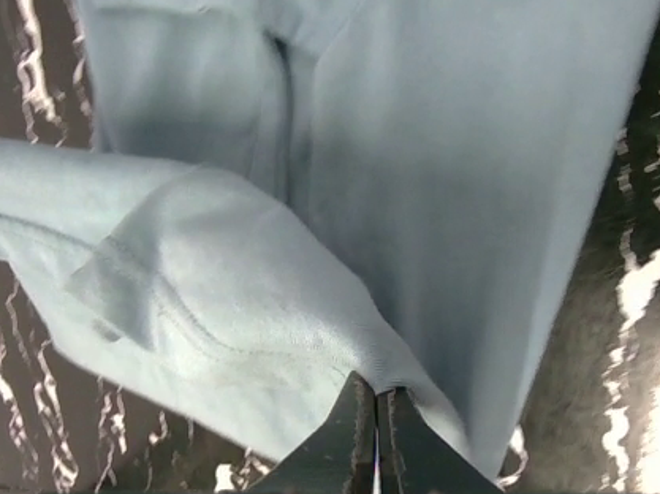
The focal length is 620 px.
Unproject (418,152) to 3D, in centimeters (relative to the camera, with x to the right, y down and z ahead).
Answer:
(3.3, -3.4, 23.0)

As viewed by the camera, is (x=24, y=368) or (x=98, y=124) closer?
(x=98, y=124)

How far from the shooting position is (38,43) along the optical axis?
347 mm

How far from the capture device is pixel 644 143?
0.19 m

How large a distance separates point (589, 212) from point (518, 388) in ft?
0.24

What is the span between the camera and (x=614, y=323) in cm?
20.6

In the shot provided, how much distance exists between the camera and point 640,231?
0.20m

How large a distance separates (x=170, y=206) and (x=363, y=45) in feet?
0.30

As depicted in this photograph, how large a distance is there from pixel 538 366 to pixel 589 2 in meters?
0.12

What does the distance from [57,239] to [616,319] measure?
21.1 centimetres

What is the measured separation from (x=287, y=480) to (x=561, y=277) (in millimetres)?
159

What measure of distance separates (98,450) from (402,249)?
0.28m

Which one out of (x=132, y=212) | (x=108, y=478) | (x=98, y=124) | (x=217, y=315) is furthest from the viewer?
(x=108, y=478)

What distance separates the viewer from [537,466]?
0.763 ft

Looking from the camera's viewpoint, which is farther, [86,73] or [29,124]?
[29,124]

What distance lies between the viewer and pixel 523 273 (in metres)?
0.22

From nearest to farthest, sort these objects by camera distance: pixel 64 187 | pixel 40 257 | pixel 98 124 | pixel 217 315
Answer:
pixel 217 315 < pixel 64 187 < pixel 40 257 < pixel 98 124

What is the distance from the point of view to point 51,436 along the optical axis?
43.5 cm

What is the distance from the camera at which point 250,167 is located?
0.27 metres

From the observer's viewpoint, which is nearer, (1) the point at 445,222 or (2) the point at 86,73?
(1) the point at 445,222

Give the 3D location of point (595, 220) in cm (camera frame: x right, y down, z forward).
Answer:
(9.0, -0.9, 20.3)

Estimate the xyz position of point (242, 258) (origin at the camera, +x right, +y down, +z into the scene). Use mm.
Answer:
(-26, 4, 188)

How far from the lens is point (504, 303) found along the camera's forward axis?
0.23 metres
